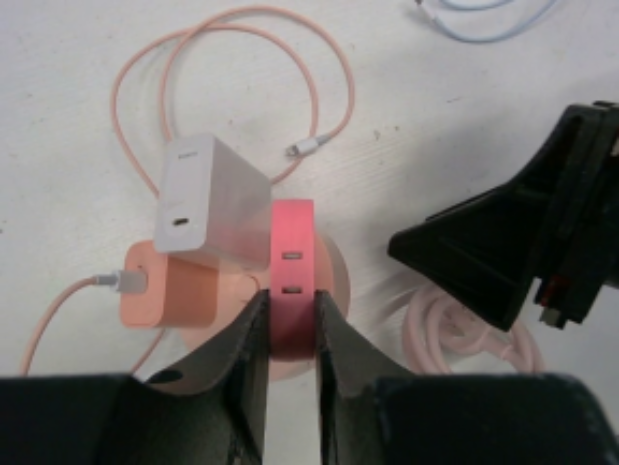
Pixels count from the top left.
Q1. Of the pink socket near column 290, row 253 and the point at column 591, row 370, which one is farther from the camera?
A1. the point at column 591, row 370

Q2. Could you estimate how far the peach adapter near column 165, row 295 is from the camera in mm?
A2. 161mm

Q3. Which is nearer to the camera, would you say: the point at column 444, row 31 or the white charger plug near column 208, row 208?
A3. the white charger plug near column 208, row 208

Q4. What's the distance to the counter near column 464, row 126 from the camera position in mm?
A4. 271mm

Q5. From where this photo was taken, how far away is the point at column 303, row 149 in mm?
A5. 258mm

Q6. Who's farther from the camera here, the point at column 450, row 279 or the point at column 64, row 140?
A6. the point at column 64, row 140

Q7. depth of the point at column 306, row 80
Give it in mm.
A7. 261mm

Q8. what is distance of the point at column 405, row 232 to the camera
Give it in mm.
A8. 215mm

